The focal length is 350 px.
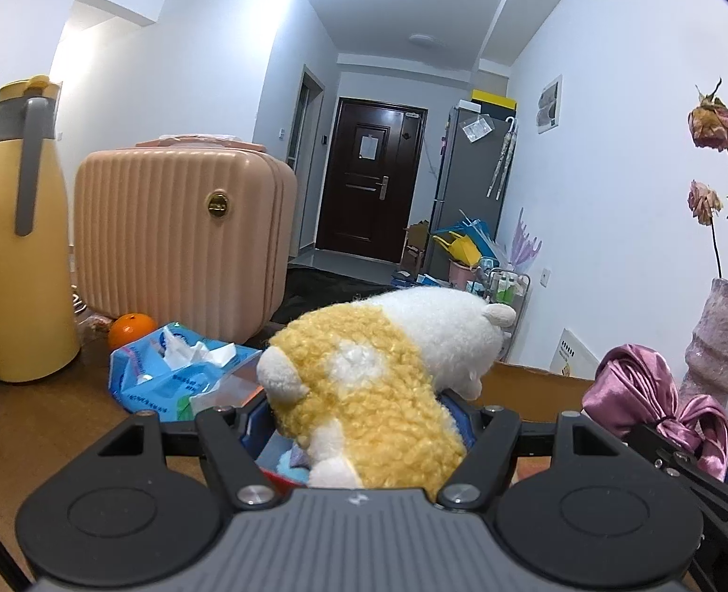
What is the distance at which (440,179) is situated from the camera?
2.71 metres

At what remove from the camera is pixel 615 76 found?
0.95 metres

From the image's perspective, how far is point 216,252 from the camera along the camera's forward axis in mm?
344

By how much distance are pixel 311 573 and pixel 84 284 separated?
50.8 cm

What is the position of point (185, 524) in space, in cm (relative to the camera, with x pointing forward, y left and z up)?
(4.5, 3.0, -3.8)

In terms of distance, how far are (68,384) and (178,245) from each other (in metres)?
0.20

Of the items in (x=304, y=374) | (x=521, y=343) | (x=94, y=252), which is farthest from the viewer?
(x=521, y=343)

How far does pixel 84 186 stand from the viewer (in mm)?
333

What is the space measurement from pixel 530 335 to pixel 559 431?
1781mm

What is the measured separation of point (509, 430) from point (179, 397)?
9.87 inches

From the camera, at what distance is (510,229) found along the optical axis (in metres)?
2.34

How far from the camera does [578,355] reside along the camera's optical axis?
3.688ft

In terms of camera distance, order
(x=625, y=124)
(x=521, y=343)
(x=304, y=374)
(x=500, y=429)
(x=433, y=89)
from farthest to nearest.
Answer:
(x=433, y=89), (x=521, y=343), (x=625, y=124), (x=304, y=374), (x=500, y=429)

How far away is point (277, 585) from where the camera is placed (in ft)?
0.12

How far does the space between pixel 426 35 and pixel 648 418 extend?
386.8 centimetres

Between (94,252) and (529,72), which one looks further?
(529,72)

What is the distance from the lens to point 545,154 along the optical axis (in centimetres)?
179.8

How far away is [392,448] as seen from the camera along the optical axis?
89 mm

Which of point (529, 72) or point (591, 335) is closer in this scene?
point (591, 335)

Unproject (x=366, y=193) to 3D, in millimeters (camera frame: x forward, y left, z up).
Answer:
(4420, -35, 1327)

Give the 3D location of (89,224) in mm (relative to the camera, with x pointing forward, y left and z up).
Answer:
(348, 355, 96)

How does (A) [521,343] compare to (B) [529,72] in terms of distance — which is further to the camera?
(B) [529,72]

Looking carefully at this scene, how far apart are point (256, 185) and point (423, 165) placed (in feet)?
13.96
